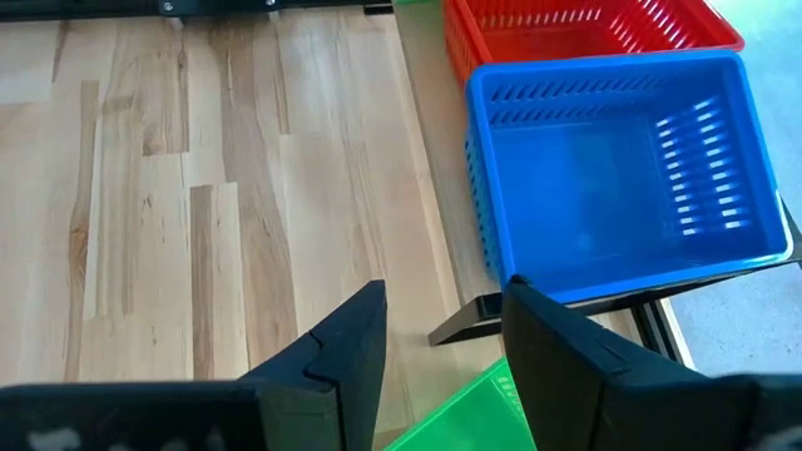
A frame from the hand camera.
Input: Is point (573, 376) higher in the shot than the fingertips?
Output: no
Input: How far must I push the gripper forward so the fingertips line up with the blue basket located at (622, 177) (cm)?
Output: 16.7
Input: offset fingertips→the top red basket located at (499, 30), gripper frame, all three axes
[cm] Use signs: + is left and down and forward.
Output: -6.6, -9.2, 29.9
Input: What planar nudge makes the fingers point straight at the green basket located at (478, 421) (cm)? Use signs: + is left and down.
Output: -4.7, 22.8
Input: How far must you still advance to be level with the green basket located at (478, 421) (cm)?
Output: 17.5
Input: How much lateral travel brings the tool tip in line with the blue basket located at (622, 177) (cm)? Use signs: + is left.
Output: -12.8
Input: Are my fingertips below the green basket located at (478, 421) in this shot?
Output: no
